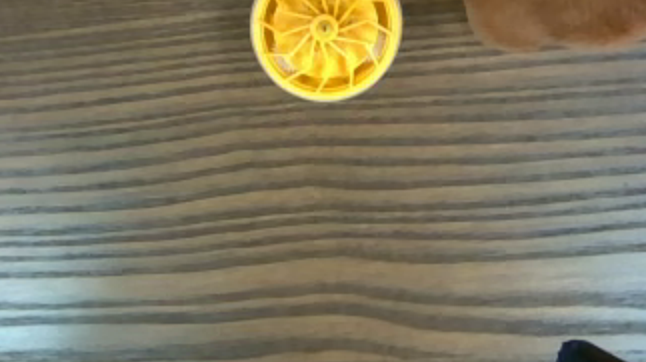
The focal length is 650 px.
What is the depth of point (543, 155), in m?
0.243
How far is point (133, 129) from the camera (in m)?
0.262
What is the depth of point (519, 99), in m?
0.240
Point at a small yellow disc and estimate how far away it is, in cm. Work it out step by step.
Pixel: (327, 5)
Edges: (253, 26), (401, 26)
Size in the image = 401 − 253 = 148 px
Real size ≈ 5.0 cm
Distance from the camera = focal length × real size ÷ size in the image = 650 × 5.0 ÷ 148 = 22.0 cm
